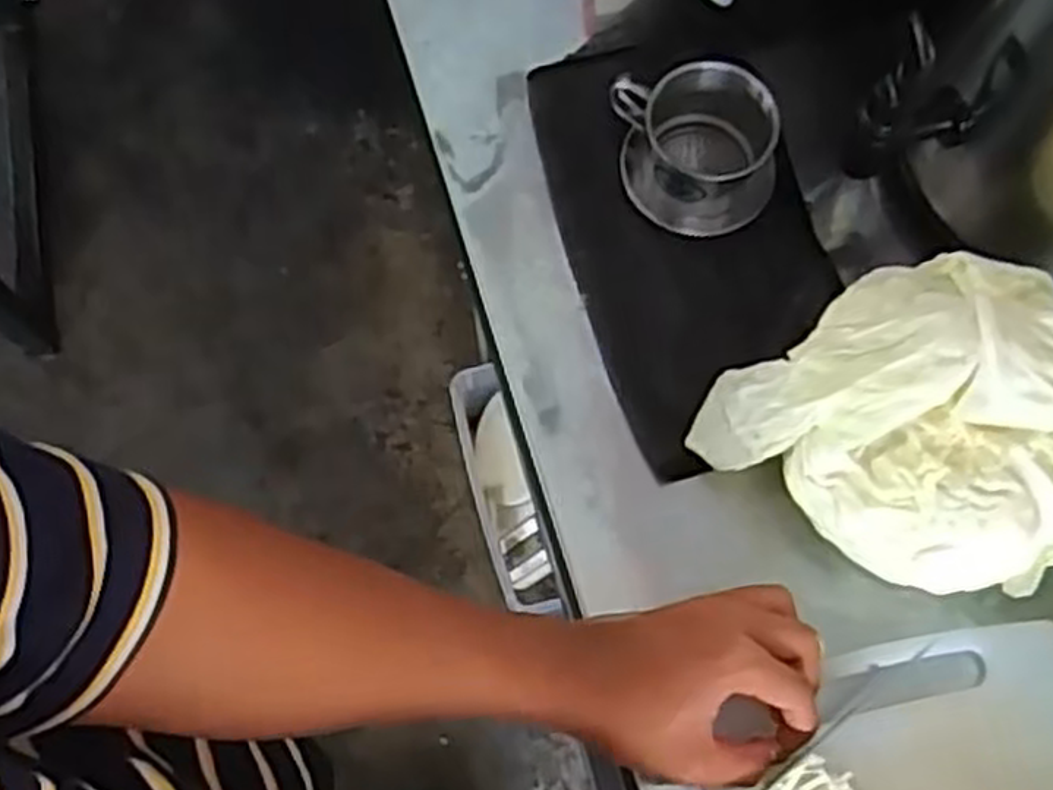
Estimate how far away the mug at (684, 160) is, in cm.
60.4
